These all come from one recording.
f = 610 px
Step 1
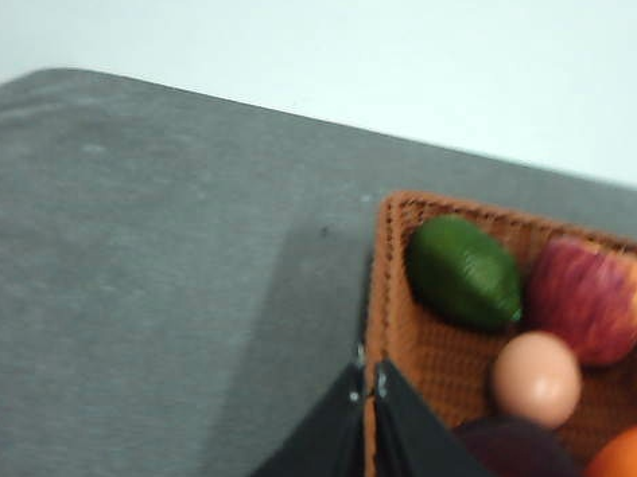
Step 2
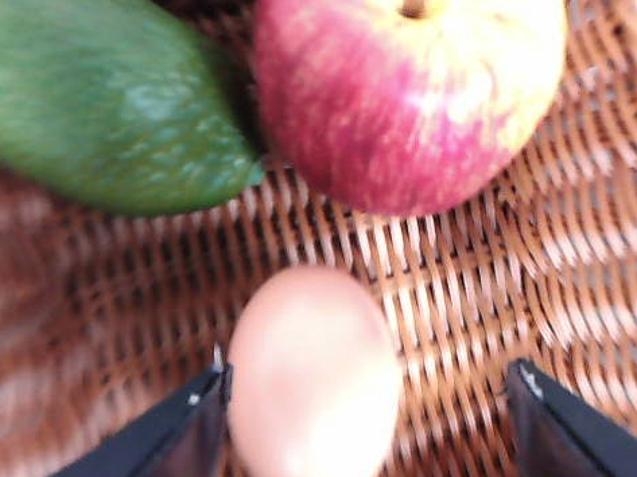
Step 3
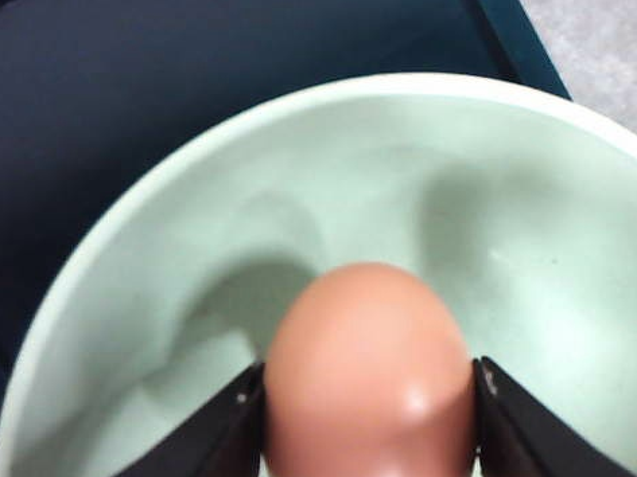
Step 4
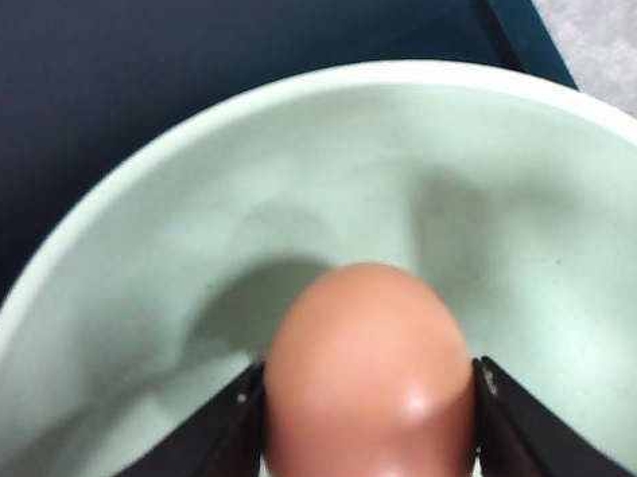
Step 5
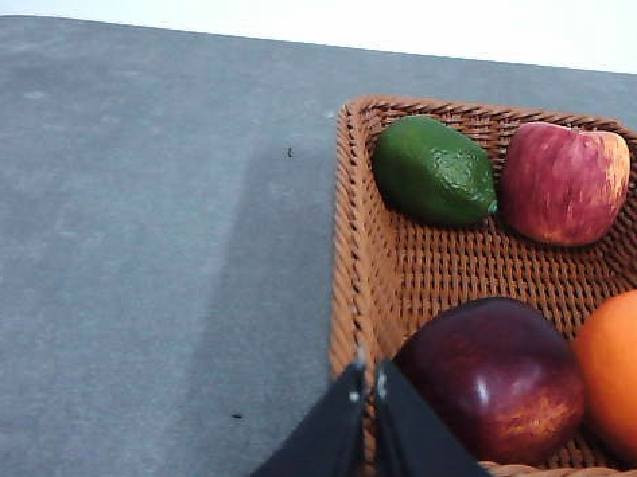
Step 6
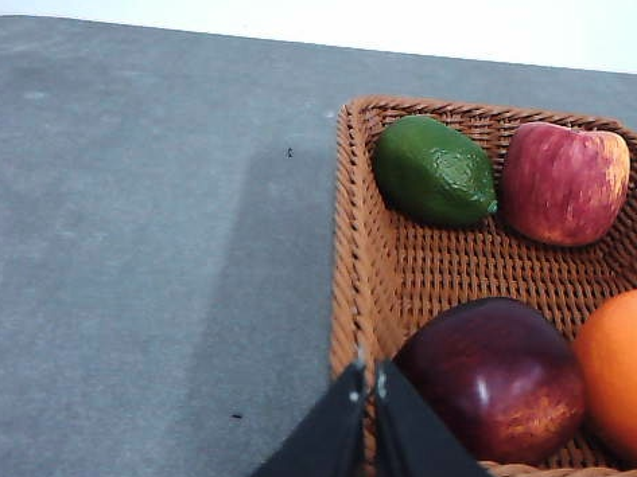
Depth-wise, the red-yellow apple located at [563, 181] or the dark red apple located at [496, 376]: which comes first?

The dark red apple is closest.

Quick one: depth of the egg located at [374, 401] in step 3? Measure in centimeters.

10.5 centimeters from the camera.

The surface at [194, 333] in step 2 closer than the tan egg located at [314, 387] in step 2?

no

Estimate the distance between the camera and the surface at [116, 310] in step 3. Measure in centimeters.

Looks like 11.7 centimeters.

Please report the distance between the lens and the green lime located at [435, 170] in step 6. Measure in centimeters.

Maybe 34.3 centimeters.

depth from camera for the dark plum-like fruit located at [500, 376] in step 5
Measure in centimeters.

I'd say 19.4 centimeters.

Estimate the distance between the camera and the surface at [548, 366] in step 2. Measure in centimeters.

Roughly 18.3 centimeters from the viewpoint.

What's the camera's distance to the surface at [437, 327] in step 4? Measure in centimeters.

That's 11.4 centimeters.

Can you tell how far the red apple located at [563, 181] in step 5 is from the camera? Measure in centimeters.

Estimated at 32.1 centimeters.

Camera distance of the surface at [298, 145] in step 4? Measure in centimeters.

Its depth is about 11.3 centimeters.

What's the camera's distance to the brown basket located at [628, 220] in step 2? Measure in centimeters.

Somewhere near 15.0 centimeters.

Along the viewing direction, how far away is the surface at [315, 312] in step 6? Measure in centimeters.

Maybe 31.8 centimeters.

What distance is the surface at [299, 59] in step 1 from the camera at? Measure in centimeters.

It's about 69.2 centimeters away.

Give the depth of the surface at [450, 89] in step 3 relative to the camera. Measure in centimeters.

9.8 centimeters or so.

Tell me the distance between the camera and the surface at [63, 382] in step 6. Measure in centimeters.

It's about 27.3 centimeters away.

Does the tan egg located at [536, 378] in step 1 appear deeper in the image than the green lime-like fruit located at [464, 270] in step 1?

no

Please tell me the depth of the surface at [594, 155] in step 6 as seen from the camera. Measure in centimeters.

Its depth is about 32.0 centimeters.

